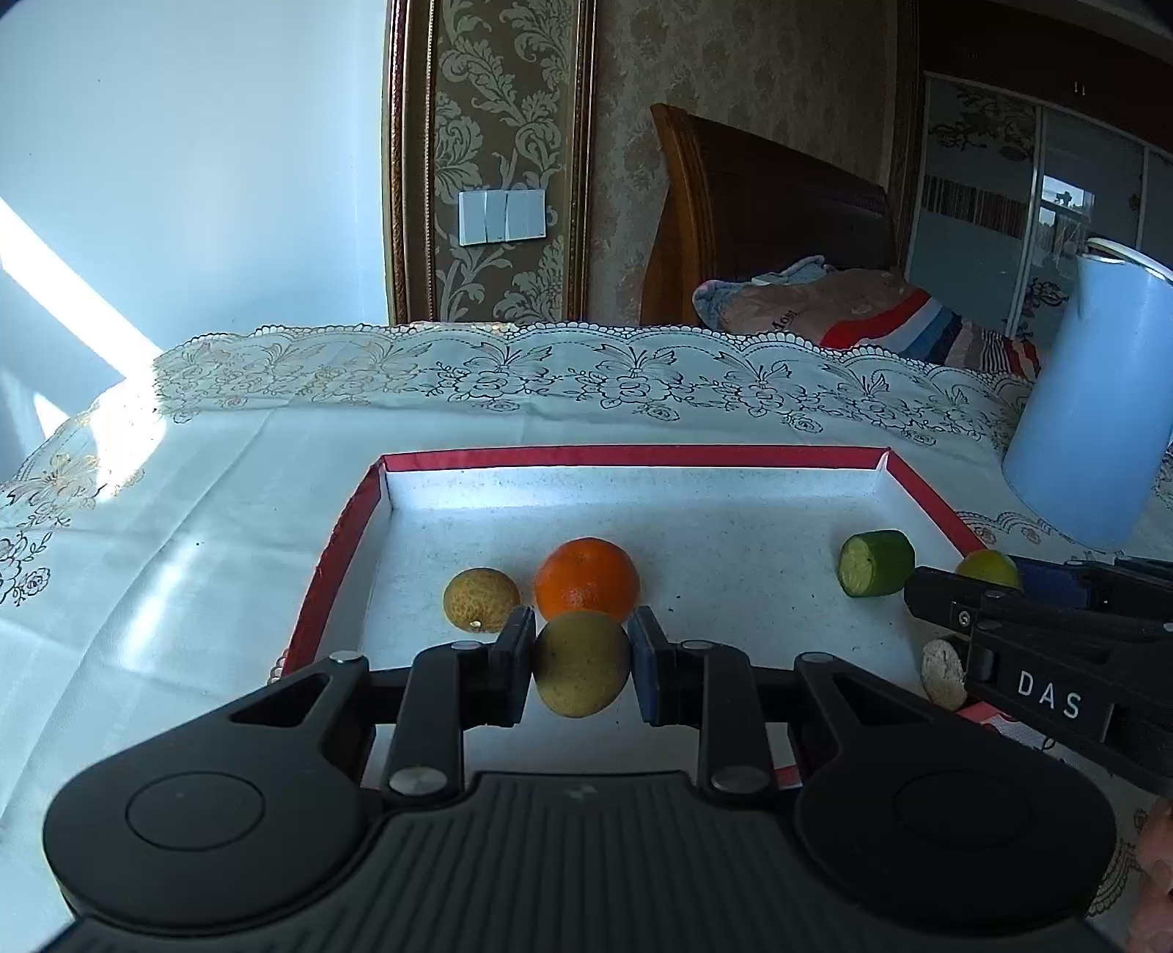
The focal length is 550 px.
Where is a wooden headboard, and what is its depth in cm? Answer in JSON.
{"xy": [751, 207], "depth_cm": 121.9}
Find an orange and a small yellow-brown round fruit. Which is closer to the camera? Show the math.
Orange: pixel (584, 574), depth ≈ 21.6 cm
Small yellow-brown round fruit: pixel (580, 649), depth ≈ 13.1 cm
Depths: 13.1 < 21.6
Answer: small yellow-brown round fruit
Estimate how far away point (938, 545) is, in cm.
27.0
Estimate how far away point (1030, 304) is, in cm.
243.4
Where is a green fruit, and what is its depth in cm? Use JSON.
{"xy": [995, 567], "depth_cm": 15.6}
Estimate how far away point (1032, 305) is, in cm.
242.5
